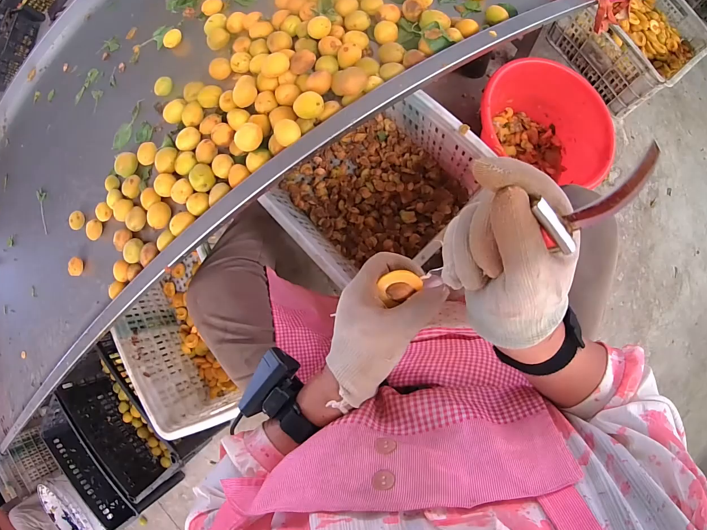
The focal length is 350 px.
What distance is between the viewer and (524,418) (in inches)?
9.46

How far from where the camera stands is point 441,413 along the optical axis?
258 mm

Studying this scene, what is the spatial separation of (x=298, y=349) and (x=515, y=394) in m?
0.315

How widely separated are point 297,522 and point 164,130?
604 mm

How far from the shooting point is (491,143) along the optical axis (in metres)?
0.574

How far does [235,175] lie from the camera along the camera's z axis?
45.9 centimetres

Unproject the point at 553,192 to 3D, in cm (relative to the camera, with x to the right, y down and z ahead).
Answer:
(10.5, -3.8, 15.7)

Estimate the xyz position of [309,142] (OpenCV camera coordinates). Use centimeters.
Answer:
(-5.6, -15.5, 42.1)

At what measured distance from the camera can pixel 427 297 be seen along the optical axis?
10.93 inches

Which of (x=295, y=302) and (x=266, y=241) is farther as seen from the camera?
(x=266, y=241)

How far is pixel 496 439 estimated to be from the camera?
0.227 metres

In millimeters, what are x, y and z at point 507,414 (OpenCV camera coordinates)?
(129, 124, 250)

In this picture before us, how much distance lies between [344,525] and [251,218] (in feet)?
2.064

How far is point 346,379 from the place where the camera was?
0.886ft

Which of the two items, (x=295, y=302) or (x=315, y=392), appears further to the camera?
(x=295, y=302)

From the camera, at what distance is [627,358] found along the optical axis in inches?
9.42

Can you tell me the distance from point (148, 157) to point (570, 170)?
908 mm

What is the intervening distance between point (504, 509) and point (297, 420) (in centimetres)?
18.5

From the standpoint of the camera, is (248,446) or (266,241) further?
(266,241)

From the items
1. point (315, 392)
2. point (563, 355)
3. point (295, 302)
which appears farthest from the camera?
point (295, 302)

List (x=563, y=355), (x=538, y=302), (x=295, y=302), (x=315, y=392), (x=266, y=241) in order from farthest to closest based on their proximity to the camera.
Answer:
(x=266, y=241) → (x=295, y=302) → (x=315, y=392) → (x=563, y=355) → (x=538, y=302)

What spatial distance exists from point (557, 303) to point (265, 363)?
24.8cm

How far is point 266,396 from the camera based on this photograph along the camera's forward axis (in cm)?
29.4
